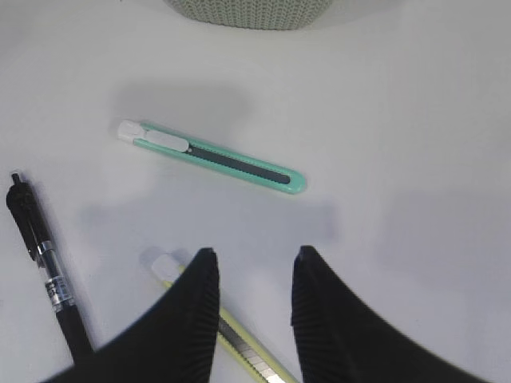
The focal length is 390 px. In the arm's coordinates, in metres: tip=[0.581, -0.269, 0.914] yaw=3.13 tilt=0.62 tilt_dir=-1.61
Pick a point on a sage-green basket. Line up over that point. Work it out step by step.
Sage-green basket: pixel (281, 15)
Spot straight below the gripper: (245, 255)
Error right in the image ≈ 0.025 m
Error up in the image ≈ 0.161 m
Image right, in the arm's axes = (cos(yaw), sin(yaw)) = (cos(3.13), sin(3.13)) = (-1.000, 0.012)
Image up, in the arm's axes = (-sin(yaw), cos(yaw)) = (-0.012, -1.000)
Move = error right × image right + error up × image up = 0.025 × (-1.000, 0.012) + 0.161 × (-0.012, -1.000) = (-0.027, -0.161) m
Goal = tip + move = (0.581, -0.269) + (-0.027, -0.161) = (0.554, -0.430) m
Length of the move = √((-0.027)² + (-0.161)²) = 0.163 m
Lined up before moving (within 0.02 m)? 0.163 ≥ 0.02, so no
